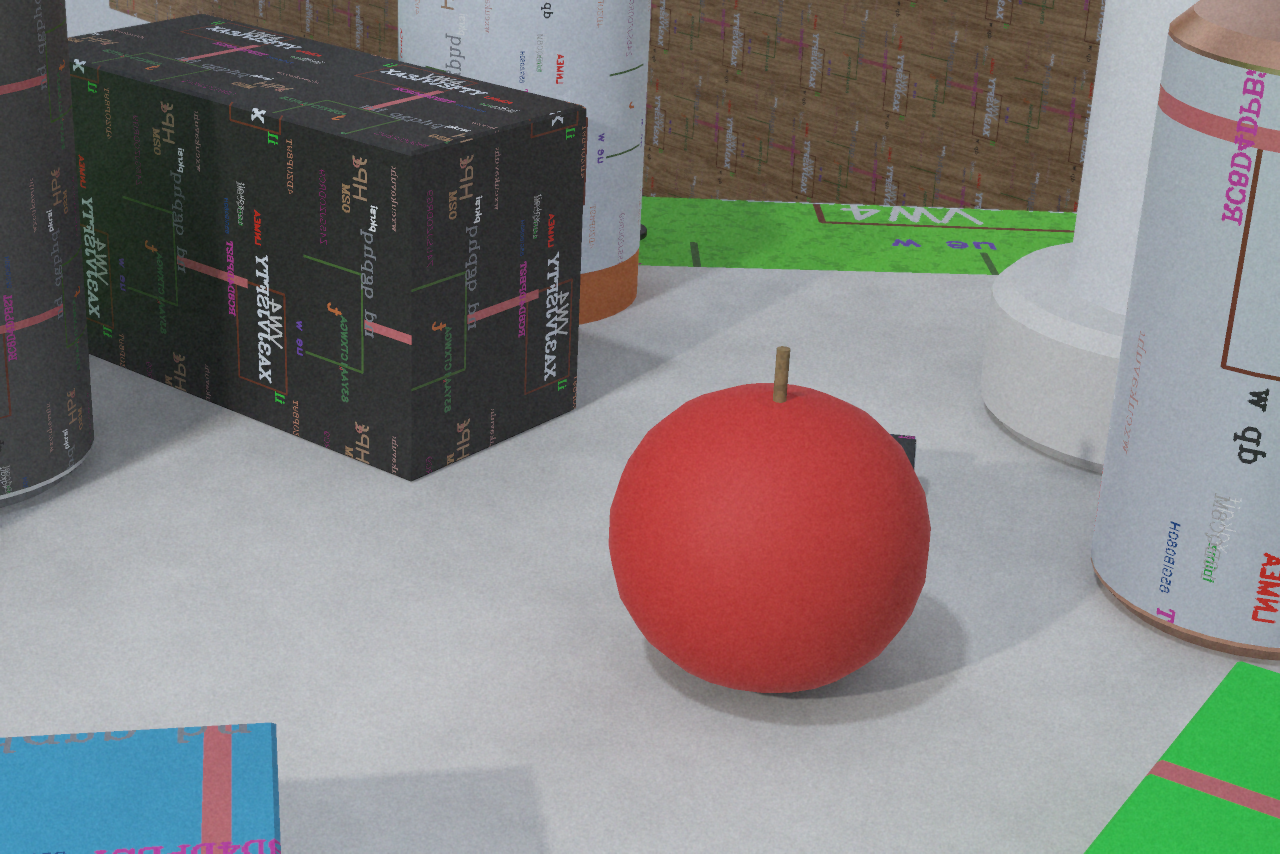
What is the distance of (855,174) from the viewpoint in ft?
11.508

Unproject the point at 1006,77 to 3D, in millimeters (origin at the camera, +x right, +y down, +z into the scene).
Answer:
(583, -556, 3226)

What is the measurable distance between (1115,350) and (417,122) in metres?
0.169

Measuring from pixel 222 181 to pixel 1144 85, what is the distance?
215 mm

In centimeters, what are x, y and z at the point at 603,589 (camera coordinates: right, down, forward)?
(-0.8, 3.4, 42.1)

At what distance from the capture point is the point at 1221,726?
32.4cm

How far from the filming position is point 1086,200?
49.3 centimetres

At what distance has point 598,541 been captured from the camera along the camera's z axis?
44.1 cm

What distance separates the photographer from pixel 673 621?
36.5cm

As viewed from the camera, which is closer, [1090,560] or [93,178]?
[1090,560]

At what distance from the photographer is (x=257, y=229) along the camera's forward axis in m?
0.471

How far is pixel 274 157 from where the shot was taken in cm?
46.0

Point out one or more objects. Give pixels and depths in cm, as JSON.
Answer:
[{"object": "box", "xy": [329, 237], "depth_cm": 45.6}]

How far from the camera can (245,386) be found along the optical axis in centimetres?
49.0

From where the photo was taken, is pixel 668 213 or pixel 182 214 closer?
pixel 182 214

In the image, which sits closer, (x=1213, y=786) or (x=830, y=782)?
(x=1213, y=786)

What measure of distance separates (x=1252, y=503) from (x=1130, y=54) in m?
0.128

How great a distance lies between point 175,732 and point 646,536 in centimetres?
9.9
